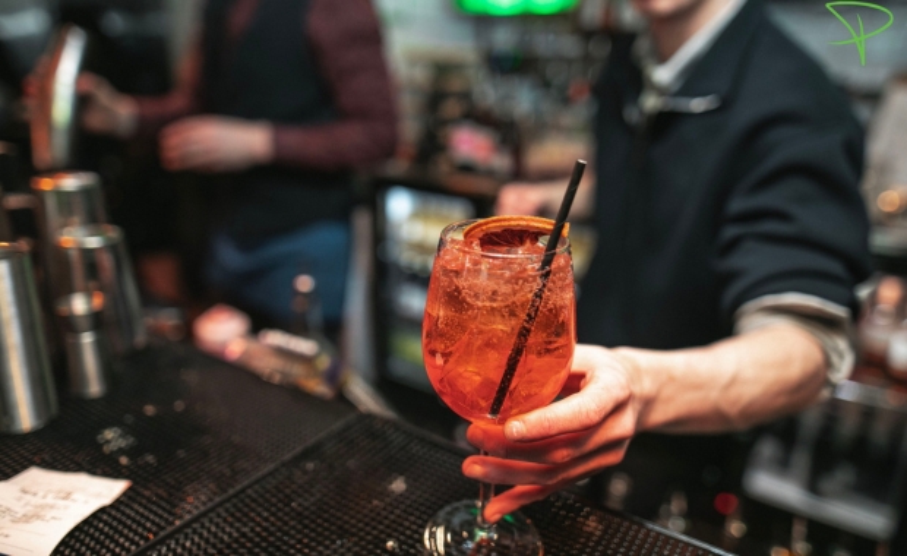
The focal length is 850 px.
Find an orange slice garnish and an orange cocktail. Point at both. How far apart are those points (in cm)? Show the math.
Orange slice garnish: at (511, 231), depth ~ 50.6 cm
Orange cocktail: at (493, 327), depth ~ 49.0 cm
Offset across the image ~ 5.7 cm
Depth offset = 50.6 - 49.0 = 1.6 cm
Total distance = sqrt(offset across the image**2 + depth offset**2) = sqrt(5.7**2 + 1.6**2) = 5.9 cm
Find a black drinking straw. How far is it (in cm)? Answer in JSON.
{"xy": [539, 293], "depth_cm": 48.2}
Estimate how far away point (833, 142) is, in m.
0.717
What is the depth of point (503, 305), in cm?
48.8
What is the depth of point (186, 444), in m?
0.599
